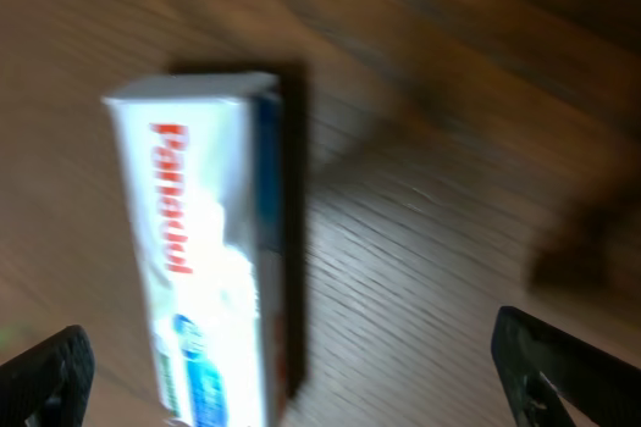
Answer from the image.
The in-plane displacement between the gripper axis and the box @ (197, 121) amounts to 0.9 inches left and 1.9 inches up.
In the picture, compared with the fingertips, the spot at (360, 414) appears lower.
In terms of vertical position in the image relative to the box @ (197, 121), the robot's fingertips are further down.
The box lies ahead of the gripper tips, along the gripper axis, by 1.4 inches.
